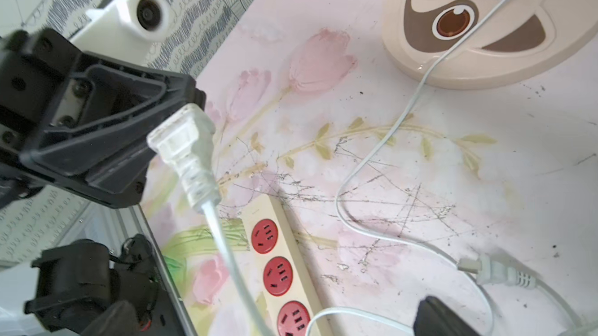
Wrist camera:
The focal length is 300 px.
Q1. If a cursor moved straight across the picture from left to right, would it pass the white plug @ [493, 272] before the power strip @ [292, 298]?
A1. no

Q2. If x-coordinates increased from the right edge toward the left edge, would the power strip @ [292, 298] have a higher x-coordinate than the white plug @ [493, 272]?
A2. yes

